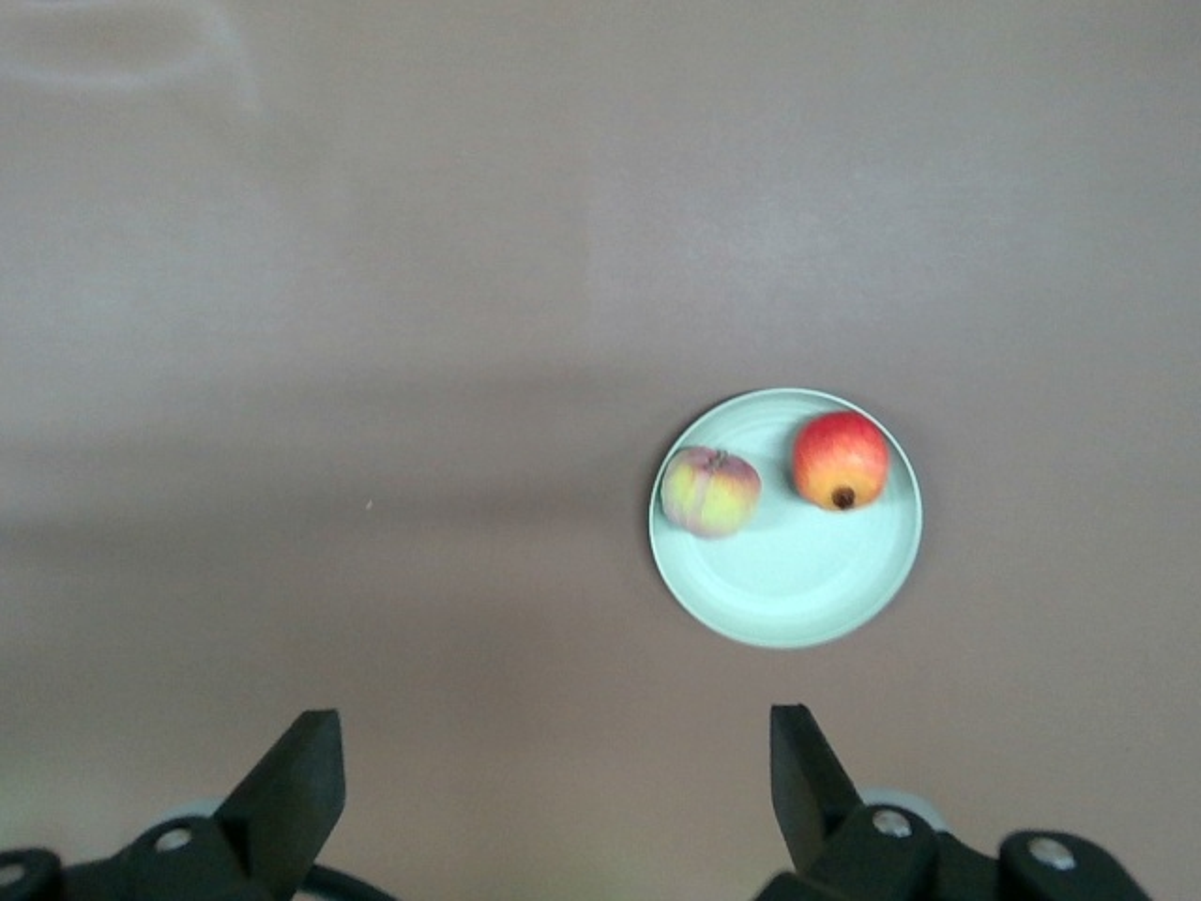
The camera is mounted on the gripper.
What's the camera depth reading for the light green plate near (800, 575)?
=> 64.2 centimeters
